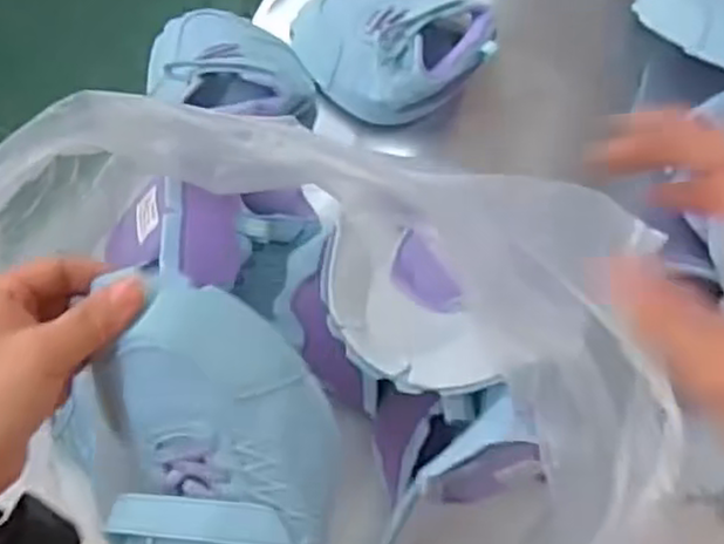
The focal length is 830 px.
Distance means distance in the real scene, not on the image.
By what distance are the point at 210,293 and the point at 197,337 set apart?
2.0 centimetres

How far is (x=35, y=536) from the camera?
0.345 m

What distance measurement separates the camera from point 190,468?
366 mm

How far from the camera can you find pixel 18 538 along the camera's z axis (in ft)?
1.117

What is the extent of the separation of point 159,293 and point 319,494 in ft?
0.394

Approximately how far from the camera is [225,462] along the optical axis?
36.5 centimetres

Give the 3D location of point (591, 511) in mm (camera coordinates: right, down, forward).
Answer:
(102, 110, 433)

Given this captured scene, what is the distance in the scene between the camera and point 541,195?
17.01 inches

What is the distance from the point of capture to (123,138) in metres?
0.474

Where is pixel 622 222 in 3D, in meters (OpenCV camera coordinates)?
(0.120, -0.026, 0.424)

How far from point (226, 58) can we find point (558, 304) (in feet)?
1.090

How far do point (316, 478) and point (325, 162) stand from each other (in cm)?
15.5

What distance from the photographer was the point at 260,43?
2.193 ft

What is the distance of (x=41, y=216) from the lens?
0.511 metres

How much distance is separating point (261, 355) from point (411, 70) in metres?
0.331

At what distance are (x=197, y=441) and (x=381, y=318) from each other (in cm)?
17.3

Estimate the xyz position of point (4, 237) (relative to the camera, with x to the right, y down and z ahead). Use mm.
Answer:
(-222, -20, 482)

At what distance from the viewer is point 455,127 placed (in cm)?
68.4
